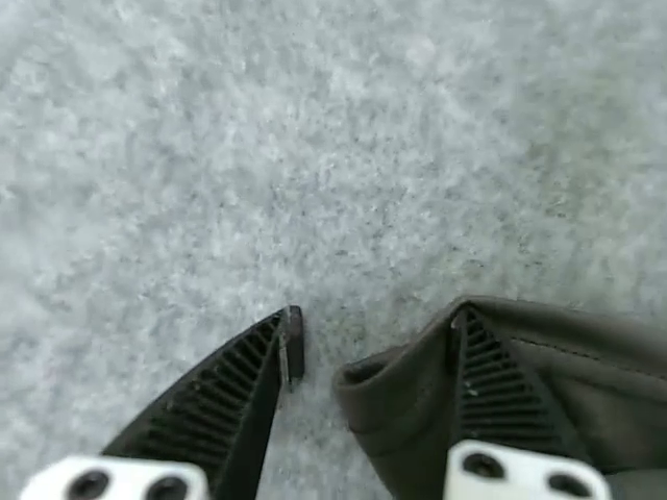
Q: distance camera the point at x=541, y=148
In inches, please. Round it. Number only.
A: 5
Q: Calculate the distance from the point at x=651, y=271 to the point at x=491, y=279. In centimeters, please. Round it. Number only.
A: 5
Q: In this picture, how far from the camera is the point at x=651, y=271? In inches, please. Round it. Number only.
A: 5
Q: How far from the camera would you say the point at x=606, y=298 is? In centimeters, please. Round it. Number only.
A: 13
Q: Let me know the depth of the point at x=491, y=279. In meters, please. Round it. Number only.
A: 0.13
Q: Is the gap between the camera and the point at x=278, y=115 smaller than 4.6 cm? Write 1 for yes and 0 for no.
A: 0
